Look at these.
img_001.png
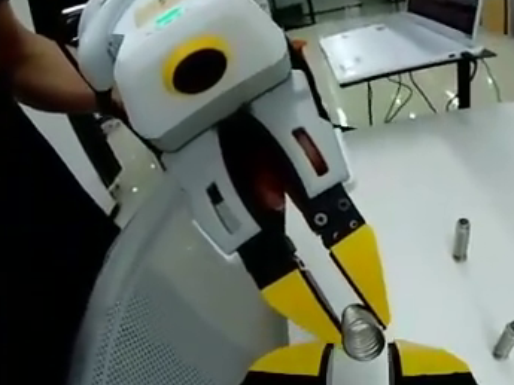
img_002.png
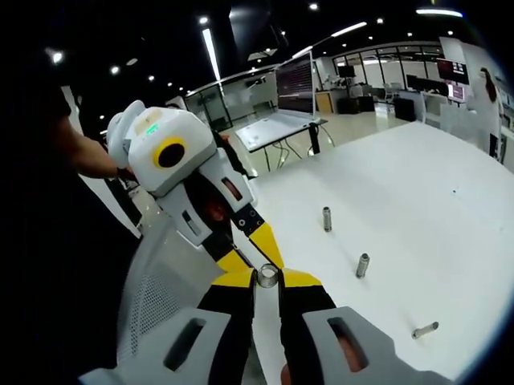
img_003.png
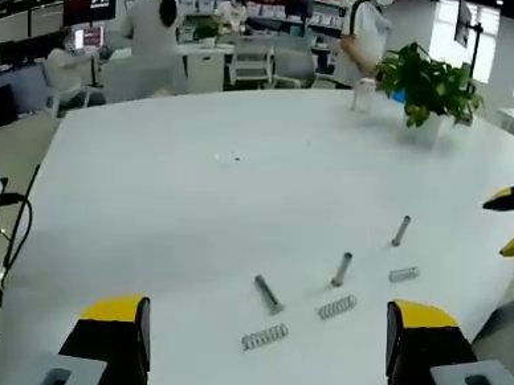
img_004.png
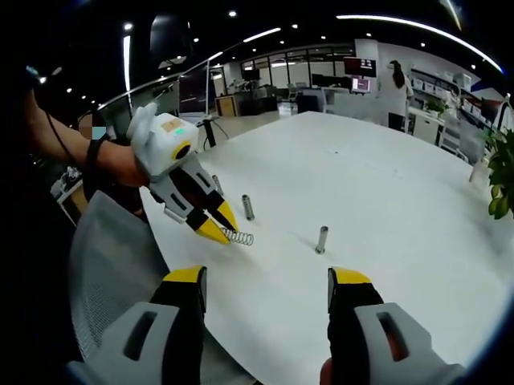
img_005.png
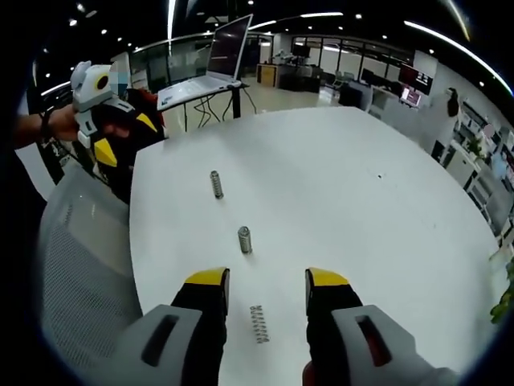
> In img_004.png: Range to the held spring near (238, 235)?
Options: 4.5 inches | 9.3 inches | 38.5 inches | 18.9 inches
9.3 inches
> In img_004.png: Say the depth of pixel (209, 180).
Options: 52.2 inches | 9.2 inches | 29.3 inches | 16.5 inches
9.2 inches
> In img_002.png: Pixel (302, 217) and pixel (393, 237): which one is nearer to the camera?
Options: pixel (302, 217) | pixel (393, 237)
pixel (393, 237)
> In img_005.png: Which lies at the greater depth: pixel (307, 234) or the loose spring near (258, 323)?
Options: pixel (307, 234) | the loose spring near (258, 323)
pixel (307, 234)
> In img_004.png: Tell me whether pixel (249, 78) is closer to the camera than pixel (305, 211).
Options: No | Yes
No
